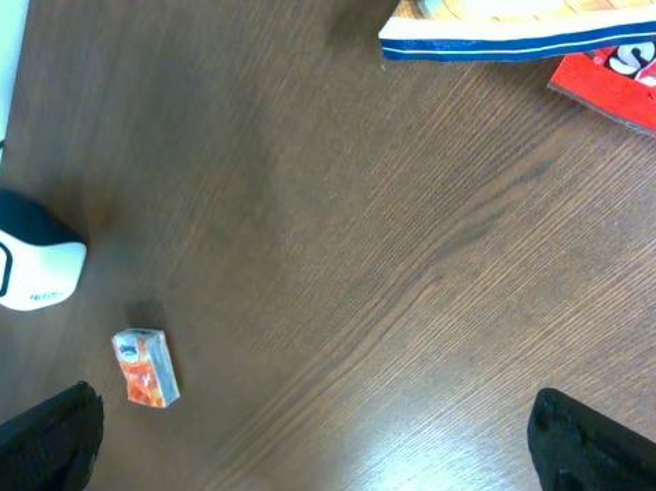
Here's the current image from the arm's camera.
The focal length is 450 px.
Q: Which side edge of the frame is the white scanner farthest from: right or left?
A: right
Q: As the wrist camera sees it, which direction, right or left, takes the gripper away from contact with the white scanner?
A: right
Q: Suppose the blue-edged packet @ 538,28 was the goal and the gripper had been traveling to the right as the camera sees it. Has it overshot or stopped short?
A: stopped short
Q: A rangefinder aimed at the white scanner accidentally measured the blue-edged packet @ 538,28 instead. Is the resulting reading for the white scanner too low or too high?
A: too low
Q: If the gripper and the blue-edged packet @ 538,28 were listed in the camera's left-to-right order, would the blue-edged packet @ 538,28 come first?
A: no
